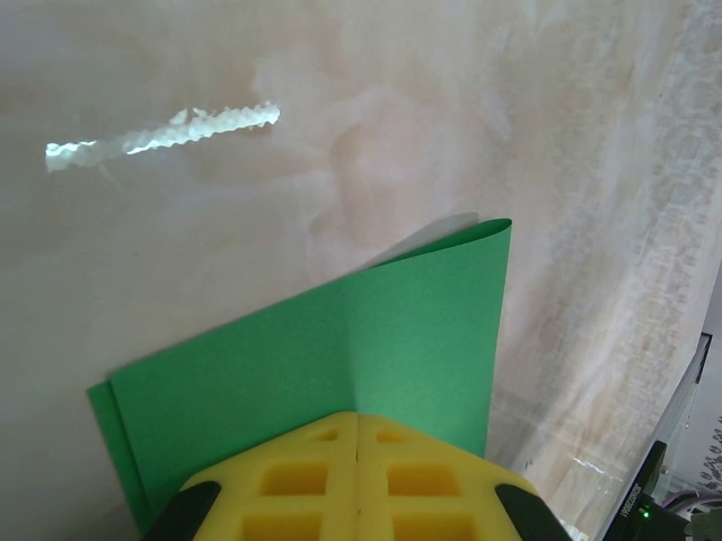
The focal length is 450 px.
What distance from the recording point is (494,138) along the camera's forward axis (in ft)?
0.344

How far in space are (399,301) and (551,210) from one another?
0.072 meters

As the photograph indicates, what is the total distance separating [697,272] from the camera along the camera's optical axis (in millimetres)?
382

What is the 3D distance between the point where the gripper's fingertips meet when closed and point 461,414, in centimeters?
4.6

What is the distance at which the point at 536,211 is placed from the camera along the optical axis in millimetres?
130

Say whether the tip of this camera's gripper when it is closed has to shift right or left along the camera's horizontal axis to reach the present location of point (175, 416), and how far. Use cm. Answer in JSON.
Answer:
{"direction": "left", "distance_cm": 2.7}

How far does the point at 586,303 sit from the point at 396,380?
0.402 feet

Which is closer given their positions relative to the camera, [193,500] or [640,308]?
[193,500]

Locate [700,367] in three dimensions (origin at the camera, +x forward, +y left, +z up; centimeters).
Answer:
(62.8, -49.6, -13.4)

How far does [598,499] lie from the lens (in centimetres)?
33.3

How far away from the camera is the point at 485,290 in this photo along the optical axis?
11.8 centimetres

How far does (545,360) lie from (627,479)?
0.344 meters

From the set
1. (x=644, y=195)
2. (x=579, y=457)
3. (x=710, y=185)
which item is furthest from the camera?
(x=710, y=185)

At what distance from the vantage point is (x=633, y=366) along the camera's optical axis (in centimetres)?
29.2

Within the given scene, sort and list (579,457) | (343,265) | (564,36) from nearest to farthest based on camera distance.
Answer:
(343,265) → (564,36) → (579,457)

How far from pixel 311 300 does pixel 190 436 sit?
1.13 inches

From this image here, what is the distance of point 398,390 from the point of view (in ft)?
0.337

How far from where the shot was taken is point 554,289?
0.513 ft

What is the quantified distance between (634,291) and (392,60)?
22.6cm

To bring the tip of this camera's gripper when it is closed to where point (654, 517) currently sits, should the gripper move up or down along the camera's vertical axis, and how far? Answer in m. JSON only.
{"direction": "down", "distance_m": 0.185}

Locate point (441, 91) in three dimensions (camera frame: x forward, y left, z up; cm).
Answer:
(8.7, -1.7, 3.6)

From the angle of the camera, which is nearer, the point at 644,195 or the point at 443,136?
the point at 443,136

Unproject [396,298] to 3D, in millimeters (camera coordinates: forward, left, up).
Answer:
(93, -9, -5)

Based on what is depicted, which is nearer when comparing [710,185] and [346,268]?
[346,268]

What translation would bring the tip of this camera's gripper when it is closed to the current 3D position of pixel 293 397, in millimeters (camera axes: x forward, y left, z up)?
(-13, 12, 12)

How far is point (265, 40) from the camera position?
6.0 cm

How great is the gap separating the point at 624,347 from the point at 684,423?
529 millimetres
